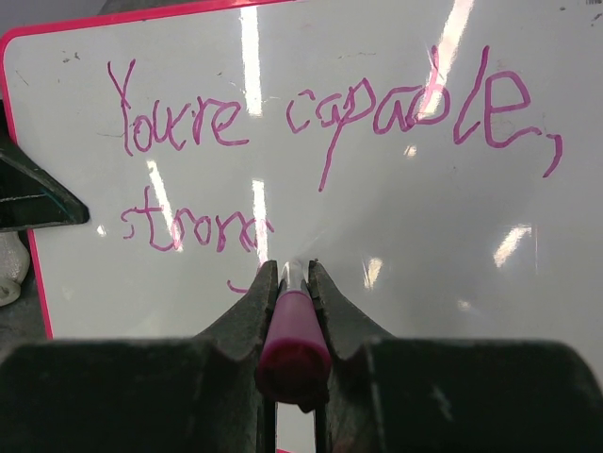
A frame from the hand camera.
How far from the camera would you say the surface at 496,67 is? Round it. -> About 7 inches from the camera.
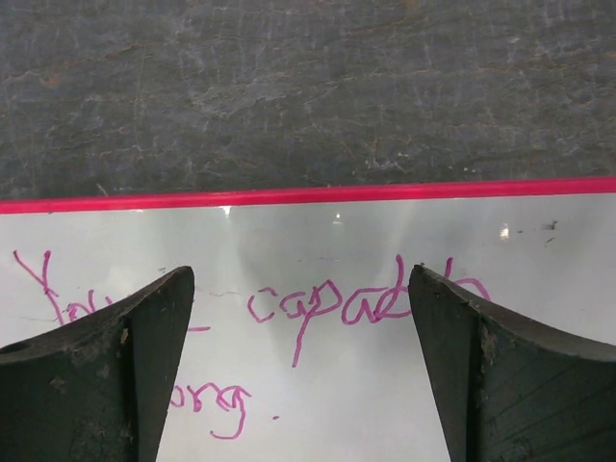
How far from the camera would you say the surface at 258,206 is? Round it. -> About 7 inches from the camera.
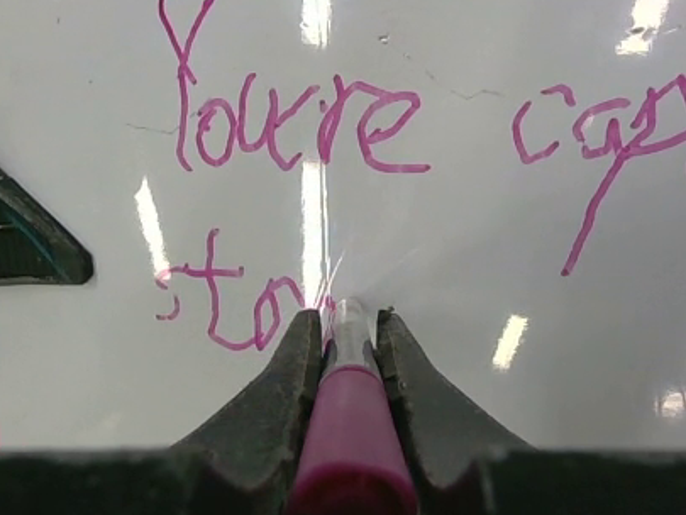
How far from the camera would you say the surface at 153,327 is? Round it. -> About 10 inches from the camera.
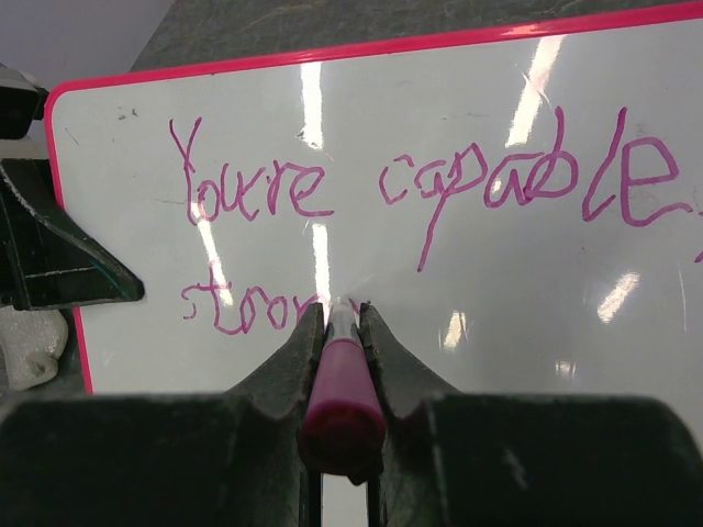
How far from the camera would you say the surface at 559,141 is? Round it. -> About 7 inches from the camera.
